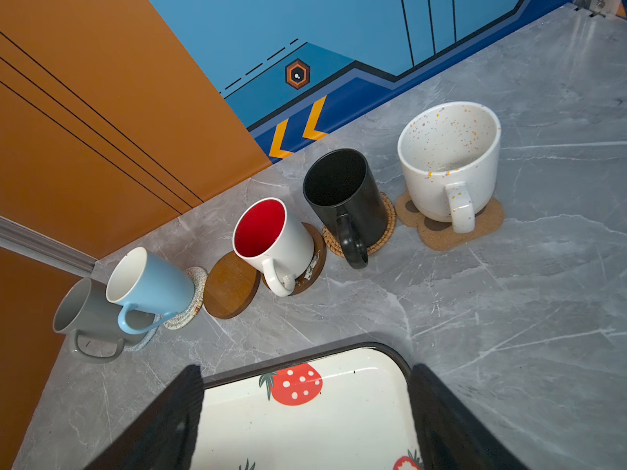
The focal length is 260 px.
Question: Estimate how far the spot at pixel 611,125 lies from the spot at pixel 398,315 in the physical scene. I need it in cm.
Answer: Just about 30.4 cm.

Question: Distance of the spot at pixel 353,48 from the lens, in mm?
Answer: The depth is 437 mm.

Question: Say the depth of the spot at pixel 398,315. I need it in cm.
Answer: Looks like 29.9 cm.

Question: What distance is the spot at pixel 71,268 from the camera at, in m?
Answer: Close to 0.712 m.

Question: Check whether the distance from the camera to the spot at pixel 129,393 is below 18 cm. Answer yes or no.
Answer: no

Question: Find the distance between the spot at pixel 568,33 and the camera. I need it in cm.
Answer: Its depth is about 37.3 cm.

